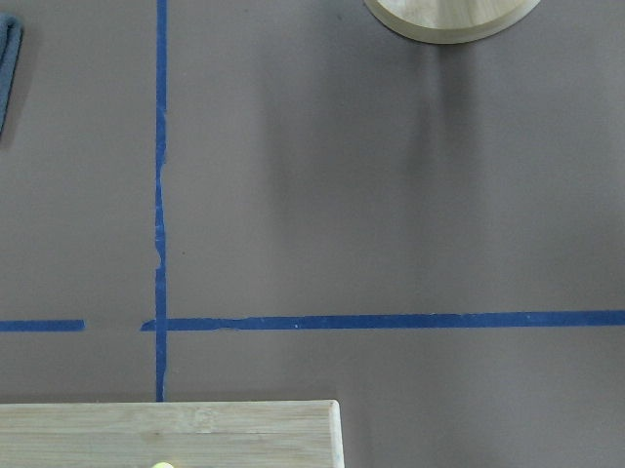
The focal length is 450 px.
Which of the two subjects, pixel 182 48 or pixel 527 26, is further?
pixel 182 48

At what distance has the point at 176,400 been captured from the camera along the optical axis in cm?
35.8

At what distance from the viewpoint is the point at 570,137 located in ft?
1.02

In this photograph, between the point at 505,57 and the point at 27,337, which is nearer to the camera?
the point at 505,57

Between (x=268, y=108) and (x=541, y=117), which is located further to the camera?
(x=268, y=108)

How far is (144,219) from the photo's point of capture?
1.244 ft

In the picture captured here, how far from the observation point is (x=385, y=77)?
0.34 metres

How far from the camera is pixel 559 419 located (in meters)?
0.30

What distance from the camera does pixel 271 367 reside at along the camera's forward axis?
1.126 feet

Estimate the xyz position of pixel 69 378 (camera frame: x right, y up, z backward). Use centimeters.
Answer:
(-20.7, -12.4, -38.2)

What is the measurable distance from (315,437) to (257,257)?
13.7 cm

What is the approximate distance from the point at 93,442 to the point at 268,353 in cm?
15.6

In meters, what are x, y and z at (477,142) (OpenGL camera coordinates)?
(0.117, 0.065, -0.324)

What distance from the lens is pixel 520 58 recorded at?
32.2 centimetres

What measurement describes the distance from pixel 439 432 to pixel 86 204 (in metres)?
0.34

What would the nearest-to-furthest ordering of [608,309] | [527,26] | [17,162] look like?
[608,309]
[527,26]
[17,162]

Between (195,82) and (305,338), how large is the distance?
0.754 ft

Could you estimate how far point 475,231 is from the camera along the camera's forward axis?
1.047 ft

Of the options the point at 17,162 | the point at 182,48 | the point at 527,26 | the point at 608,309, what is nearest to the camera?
the point at 608,309

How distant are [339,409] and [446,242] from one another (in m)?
0.14

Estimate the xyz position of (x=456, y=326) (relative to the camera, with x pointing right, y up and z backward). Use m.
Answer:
(0.100, -0.066, -0.317)

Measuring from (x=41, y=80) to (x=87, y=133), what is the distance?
75 millimetres

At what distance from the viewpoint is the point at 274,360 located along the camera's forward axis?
13.51 inches
